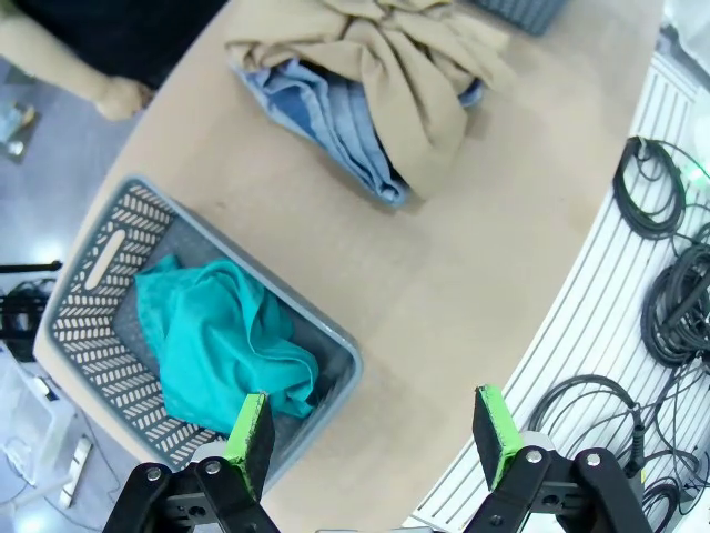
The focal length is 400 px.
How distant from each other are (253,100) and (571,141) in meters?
0.415

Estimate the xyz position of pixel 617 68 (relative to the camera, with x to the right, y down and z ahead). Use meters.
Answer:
(0.385, -0.292, 0.447)

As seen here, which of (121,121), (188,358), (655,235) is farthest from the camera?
(121,121)

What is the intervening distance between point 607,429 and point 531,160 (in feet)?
1.569

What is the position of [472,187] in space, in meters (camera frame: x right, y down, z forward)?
(0.139, -0.095, 0.456)

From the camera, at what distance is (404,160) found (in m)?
0.364

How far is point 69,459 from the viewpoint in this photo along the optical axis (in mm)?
1416

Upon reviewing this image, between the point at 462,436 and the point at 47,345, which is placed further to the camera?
the point at 47,345

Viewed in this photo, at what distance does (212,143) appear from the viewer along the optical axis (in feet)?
1.576

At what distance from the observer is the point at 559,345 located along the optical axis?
57.5 cm

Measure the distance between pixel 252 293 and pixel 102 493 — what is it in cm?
177.7

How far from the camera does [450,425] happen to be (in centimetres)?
44.6

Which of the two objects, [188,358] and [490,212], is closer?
[188,358]

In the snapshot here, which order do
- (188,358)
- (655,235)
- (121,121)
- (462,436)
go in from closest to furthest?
(188,358), (462,436), (655,235), (121,121)

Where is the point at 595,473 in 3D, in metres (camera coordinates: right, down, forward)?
(0.062, 0.053, 0.080)

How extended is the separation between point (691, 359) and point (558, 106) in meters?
0.522

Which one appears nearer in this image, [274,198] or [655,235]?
[274,198]

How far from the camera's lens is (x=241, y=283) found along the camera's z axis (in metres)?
0.392

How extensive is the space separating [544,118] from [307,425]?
0.456m

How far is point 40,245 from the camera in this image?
144.8 cm

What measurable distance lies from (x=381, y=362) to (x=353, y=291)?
8.8 cm

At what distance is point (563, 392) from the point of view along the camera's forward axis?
566 mm

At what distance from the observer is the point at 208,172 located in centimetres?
47.9
